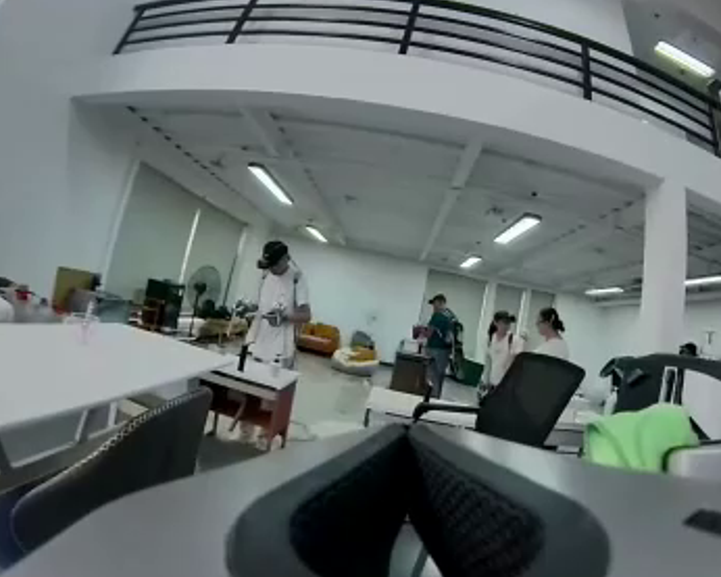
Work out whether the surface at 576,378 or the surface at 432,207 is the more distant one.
surface at 432,207
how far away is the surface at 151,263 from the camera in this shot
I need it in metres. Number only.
4.31
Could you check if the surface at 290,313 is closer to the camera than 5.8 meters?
yes
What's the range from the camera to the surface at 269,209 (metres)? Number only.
6.10
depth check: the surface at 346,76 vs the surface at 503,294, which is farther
surface at 503,294
